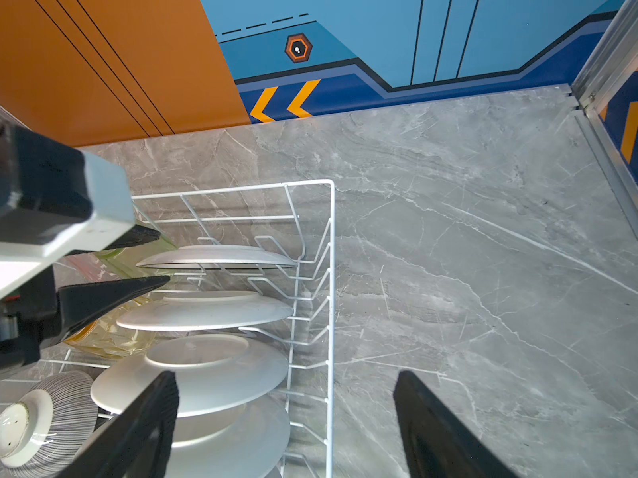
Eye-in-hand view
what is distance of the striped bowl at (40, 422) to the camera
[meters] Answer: Roughly 0.268 m.
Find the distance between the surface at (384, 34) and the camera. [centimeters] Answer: About 42.7 cm.
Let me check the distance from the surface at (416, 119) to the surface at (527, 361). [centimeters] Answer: About 35.9 cm apart.
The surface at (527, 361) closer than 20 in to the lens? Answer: yes
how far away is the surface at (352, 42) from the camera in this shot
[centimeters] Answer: Somewhere near 43.7 cm.
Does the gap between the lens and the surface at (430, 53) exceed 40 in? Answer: no
